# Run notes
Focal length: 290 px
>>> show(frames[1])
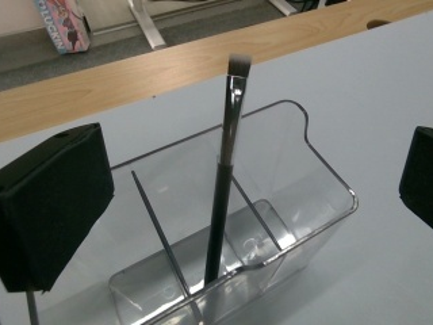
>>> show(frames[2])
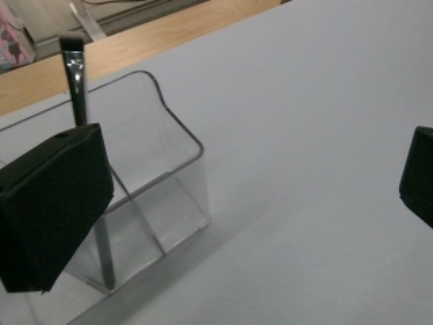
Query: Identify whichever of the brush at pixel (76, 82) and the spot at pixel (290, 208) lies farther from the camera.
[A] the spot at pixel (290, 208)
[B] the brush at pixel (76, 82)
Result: A
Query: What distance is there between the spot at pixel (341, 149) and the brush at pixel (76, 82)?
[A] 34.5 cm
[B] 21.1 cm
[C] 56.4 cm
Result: B
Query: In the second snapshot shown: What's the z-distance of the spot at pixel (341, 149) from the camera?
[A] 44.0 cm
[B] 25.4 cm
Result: B
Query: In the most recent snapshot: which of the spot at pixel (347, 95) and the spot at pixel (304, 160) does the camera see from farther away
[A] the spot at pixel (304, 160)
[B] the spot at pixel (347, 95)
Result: B
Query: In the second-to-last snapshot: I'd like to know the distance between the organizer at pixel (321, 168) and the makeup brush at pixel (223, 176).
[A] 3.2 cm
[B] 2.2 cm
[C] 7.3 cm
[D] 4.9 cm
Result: D
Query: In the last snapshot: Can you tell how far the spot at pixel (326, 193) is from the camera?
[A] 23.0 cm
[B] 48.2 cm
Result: A
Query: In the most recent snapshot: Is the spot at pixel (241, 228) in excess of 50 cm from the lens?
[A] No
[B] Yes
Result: A
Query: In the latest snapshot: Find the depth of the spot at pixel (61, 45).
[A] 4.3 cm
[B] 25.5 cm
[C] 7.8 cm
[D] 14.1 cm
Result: D
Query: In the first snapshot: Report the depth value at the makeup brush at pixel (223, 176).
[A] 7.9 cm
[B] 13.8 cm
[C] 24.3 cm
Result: B
